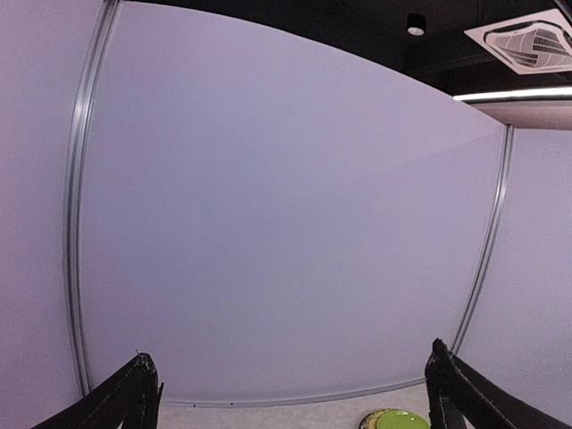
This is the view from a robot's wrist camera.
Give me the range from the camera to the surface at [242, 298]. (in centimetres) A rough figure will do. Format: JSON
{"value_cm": 71}
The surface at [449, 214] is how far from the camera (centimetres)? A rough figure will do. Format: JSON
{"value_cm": 85}
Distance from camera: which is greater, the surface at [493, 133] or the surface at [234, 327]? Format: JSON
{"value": "surface at [493, 133]"}
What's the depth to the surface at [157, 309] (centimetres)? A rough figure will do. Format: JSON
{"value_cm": 65}
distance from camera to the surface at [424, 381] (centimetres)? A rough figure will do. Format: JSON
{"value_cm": 96}
